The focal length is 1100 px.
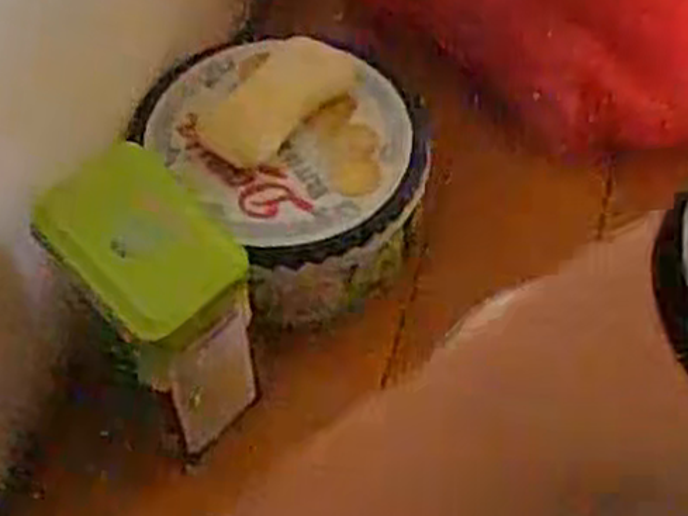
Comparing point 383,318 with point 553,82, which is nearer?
point 383,318

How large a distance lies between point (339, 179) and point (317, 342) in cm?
8.2

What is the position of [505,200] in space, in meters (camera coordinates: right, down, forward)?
(0.091, -0.033, 0.621)

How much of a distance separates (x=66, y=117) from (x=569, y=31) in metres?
0.381

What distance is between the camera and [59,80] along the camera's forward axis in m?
0.793

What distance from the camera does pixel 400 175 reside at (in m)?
0.537

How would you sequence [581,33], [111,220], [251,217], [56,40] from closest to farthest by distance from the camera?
[111,220] → [251,217] → [581,33] → [56,40]

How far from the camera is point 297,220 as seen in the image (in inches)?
20.28

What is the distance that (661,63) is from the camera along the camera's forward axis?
60.0cm

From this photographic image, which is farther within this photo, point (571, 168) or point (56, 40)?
point (56, 40)

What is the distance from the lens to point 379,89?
1.863 feet

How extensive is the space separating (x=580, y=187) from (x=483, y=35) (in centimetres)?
10.0

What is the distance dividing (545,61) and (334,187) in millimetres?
159

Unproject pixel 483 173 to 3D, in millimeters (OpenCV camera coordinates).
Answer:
(79, -48, 623)

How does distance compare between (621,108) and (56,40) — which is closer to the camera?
(621,108)

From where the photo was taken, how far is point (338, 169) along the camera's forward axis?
534 mm

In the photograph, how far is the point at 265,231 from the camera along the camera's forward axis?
51.2 centimetres

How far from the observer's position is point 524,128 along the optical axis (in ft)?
2.055

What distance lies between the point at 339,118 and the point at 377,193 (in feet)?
0.152

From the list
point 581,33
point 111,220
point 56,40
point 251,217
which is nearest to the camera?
point 111,220

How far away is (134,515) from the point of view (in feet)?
1.637

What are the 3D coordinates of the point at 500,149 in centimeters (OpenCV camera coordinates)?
(8.9, -6.2, 62.8)

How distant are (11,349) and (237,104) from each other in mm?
166
